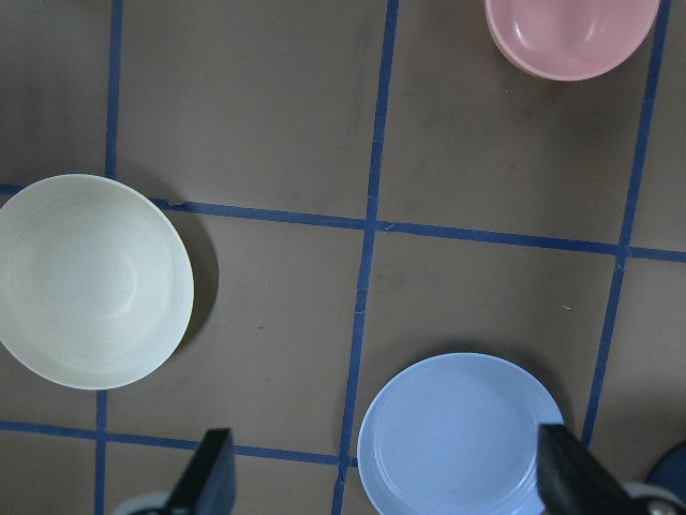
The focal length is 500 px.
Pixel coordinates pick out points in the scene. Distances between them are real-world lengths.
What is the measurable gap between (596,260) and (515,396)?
0.496 ft

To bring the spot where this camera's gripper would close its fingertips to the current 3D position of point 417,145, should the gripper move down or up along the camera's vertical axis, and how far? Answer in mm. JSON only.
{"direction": "up", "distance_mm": 161}

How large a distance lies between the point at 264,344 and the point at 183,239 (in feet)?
0.417

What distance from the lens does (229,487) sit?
0.142m

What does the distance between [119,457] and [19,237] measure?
23.9cm

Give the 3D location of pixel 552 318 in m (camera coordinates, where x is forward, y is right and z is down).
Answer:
(0.478, 0.199, 0.058)

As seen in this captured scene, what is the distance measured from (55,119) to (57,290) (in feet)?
0.527

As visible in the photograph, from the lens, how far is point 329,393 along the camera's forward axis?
49.4 centimetres

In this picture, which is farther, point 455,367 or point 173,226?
point 455,367

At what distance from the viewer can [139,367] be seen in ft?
1.563

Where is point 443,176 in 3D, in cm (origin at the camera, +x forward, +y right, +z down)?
(46.1, 9.1, -7.5)

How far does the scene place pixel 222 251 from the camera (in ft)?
1.559

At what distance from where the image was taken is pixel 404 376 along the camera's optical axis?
1.553 ft

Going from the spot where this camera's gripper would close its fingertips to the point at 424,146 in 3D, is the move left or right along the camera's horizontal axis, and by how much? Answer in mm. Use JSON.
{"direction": "right", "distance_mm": 61}

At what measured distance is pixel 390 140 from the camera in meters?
0.458

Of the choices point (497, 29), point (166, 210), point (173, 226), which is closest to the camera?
point (497, 29)

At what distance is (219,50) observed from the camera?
45.0cm

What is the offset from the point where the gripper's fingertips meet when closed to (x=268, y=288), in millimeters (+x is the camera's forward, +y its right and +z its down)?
(319, -86, -28)

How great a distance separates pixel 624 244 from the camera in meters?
0.467

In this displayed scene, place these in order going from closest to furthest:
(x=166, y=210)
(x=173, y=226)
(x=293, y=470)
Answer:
(x=173, y=226)
(x=166, y=210)
(x=293, y=470)

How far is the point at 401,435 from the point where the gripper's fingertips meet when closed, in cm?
35.7

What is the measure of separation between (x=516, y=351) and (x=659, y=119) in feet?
0.818

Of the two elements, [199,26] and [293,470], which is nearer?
[199,26]

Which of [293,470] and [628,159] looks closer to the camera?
[628,159]

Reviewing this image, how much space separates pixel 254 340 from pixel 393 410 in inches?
5.99

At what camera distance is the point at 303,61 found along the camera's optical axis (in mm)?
449

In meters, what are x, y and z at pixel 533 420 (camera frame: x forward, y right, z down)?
(0.488, 0.184, 0.159)
